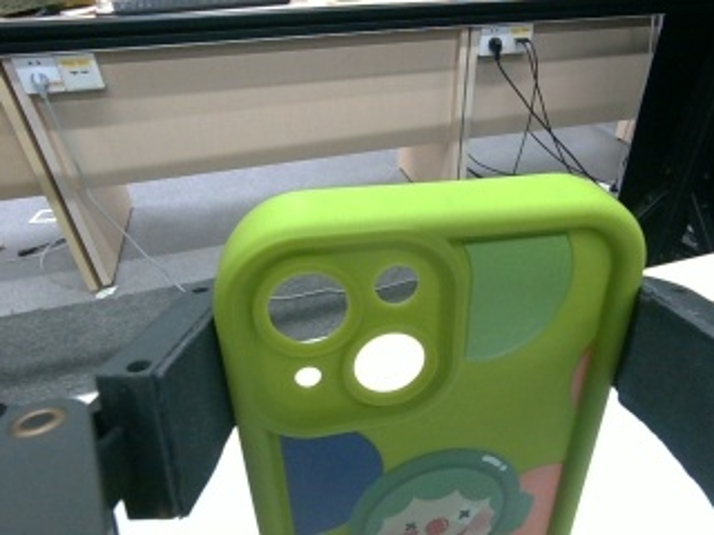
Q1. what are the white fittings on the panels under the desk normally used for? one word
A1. Power

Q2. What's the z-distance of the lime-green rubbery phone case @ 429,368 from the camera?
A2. 3.5 inches.

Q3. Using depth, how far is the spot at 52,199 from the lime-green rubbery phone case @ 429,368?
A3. 63.8 inches.

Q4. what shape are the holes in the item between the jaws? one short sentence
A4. The holes are round.

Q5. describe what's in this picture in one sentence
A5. A dark two-jaw gripper holds a lime-green phone case with a cartoon face on it above a bright white surface, with desk panels, outlets and cables in the background.

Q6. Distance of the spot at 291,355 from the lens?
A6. 3.3 inches.

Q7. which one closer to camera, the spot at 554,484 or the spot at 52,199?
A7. The spot at 554,484.

